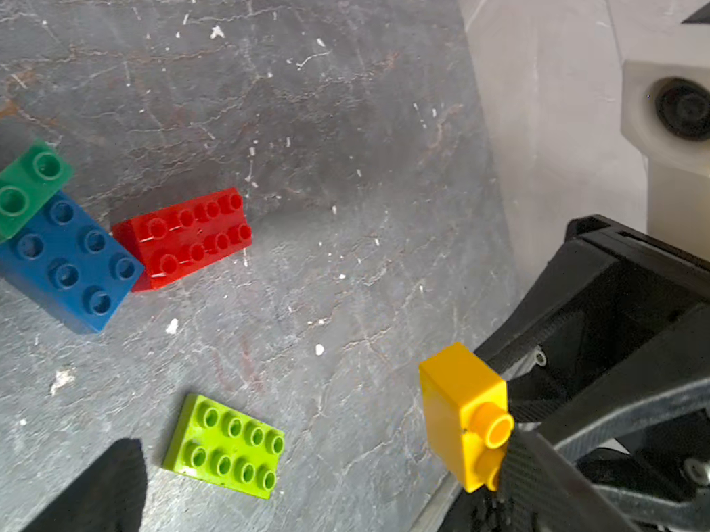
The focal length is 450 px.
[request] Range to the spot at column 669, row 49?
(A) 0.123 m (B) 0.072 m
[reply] (A)
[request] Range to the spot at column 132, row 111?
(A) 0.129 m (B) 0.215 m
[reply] (B)
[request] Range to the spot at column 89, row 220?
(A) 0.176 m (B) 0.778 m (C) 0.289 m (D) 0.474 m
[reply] (A)
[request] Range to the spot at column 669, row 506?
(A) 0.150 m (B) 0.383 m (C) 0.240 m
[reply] (A)
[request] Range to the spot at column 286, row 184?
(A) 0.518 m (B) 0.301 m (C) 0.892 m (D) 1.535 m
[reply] (B)
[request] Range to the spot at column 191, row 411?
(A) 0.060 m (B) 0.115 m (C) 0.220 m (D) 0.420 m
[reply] (C)
